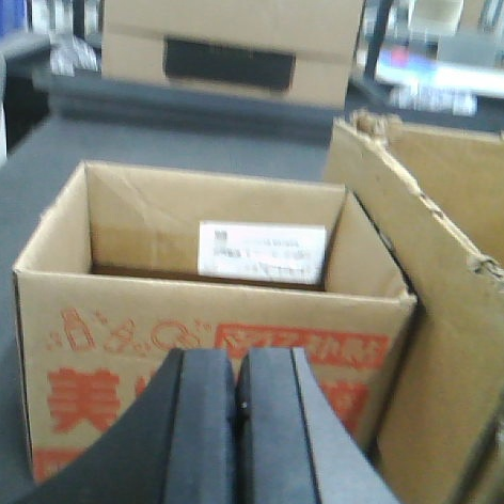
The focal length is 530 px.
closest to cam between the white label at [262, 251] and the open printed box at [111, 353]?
The open printed box
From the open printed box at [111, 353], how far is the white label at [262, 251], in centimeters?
Approx. 16.5 centimeters
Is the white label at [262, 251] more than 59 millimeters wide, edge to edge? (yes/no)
No
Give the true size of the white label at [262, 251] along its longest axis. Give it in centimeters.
Approx. 9.7 centimeters
